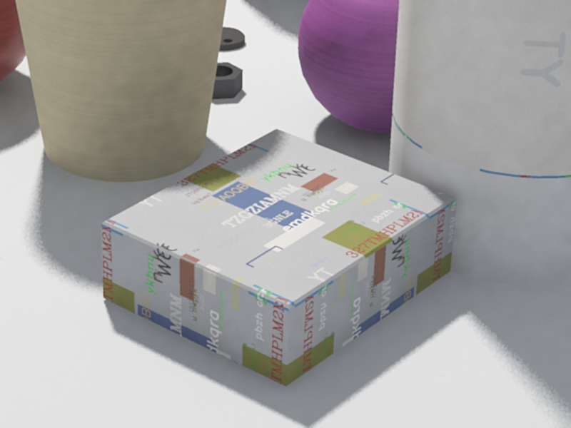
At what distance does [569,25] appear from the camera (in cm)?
54.1

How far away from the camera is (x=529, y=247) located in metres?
0.580

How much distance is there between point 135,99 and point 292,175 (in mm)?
69

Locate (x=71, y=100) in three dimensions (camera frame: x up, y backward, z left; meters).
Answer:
(0.040, -0.624, 0.075)

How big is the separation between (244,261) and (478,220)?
0.086 m

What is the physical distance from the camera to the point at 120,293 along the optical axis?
1.854ft

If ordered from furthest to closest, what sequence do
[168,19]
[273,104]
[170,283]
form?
1. [273,104]
2. [168,19]
3. [170,283]

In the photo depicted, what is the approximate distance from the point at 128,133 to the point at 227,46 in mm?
124

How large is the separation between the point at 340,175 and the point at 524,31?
0.083 m

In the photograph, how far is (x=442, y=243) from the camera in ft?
1.905

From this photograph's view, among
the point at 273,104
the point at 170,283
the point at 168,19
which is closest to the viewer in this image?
the point at 170,283

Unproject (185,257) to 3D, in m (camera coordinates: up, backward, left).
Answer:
(-0.013, -0.540, 0.030)

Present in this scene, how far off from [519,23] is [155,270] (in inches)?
5.30

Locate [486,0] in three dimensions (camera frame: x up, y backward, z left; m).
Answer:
(0.065, -0.543, -0.061)

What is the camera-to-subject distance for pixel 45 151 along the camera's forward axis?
2.161ft

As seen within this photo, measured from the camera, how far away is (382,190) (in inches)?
22.83

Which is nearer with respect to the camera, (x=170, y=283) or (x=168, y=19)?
(x=170, y=283)

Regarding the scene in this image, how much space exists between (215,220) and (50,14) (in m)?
0.102

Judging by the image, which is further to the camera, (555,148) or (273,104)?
(273,104)

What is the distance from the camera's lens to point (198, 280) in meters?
0.539

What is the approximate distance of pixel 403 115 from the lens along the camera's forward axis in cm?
58.9

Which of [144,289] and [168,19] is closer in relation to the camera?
[144,289]

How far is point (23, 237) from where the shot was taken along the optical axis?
0.605 meters
